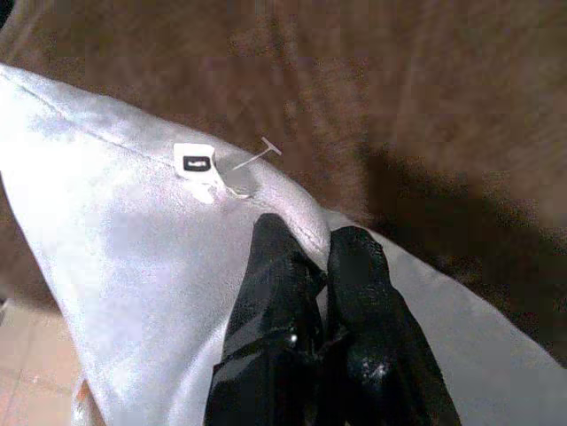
**I want to know how far the spot at (x=174, y=382) is from the camera. (Unit: millimeters)**
101

**What's the distance to the small white tag near (x=194, y=163) from the camera position (millimeters)?**
100

**Please report the distance between the lens and the spot at (x=34, y=150). (Unit: millimeters)**
126

**Work out how far the small white tag near (x=194, y=163) is from the spot at (x=563, y=64). (Unit: millimeters)**
203

**The spot at (x=46, y=104) — depth (millimeters)?**
126

**Please report the distance between the lens and the spot at (x=142, y=229). (Unit: millimeters)**
109

**What's the distance between the spot at (x=142, y=229) and the spot at (x=46, y=104) (millimeters)?**
62

